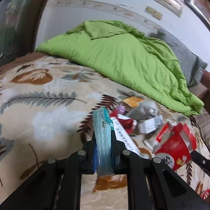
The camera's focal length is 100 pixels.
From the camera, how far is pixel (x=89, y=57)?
47.5 cm
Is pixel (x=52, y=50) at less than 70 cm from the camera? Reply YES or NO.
YES
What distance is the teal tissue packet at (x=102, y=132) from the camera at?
9.3 cm
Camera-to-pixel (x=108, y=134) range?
9.3 cm
